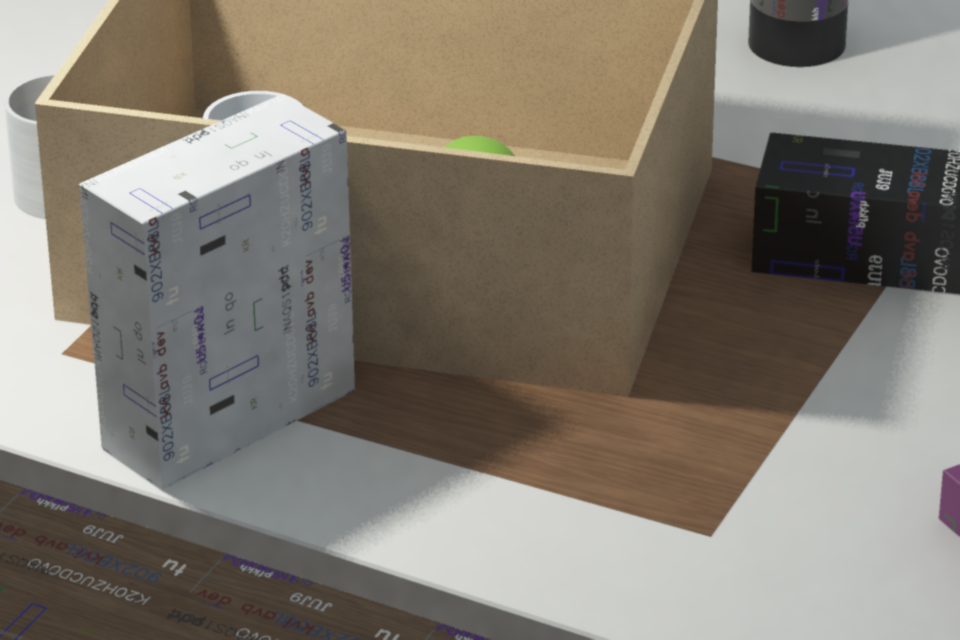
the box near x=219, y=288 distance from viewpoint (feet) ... 7
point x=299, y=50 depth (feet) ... 8
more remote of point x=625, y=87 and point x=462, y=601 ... point x=625, y=87
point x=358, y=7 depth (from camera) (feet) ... 8
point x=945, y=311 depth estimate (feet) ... 8
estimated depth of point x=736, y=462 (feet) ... 7
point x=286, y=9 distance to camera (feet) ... 8
